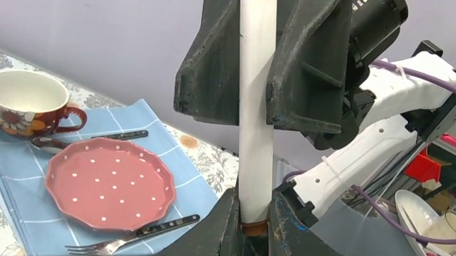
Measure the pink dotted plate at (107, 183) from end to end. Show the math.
Actual size ~ 19.3 cm
Edge pixels: (45, 181), (173, 186)
Size in the image = sqrt((173 - 45)**2 + (186 - 181)**2) = 128 px
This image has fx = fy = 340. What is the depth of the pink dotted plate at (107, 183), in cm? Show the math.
Depth = focal length * actual size / size in the image = 340 * 19.3 / 128 = 51.3 cm
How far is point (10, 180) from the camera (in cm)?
47.3
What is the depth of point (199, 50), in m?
0.116
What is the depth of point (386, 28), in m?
0.251
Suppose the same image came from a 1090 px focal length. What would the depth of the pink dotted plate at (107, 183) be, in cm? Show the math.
Depth = focal length * actual size / size in the image = 1090 * 19.3 / 128 = 164.4 cm
